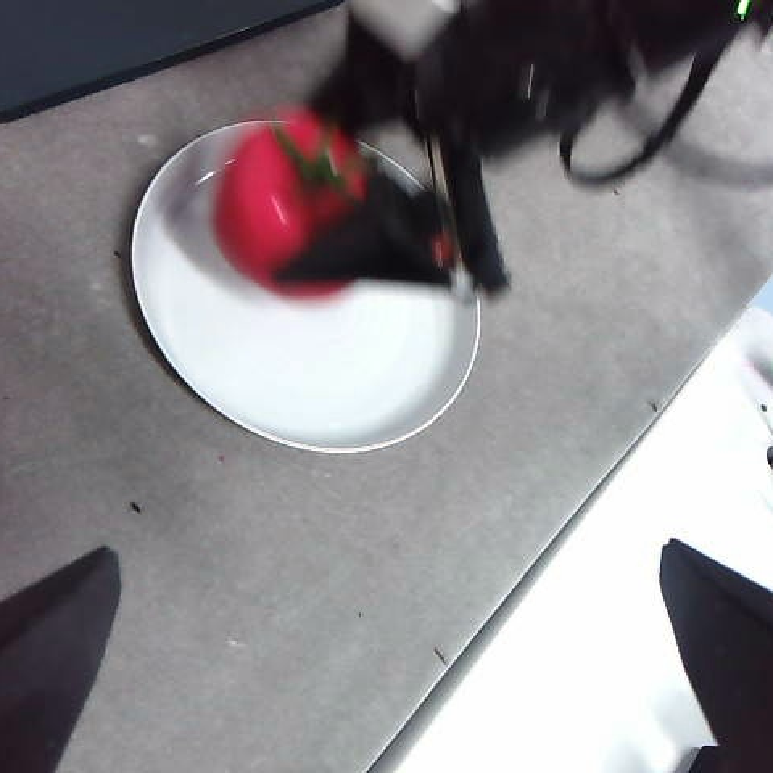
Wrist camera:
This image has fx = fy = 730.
I need to line up with the plate at 348,387. How far sideways (m)? left: 0.024
Looking down the gripper's axis, how far ahead of the tips is the plate at 348,387 (m)? 0.251
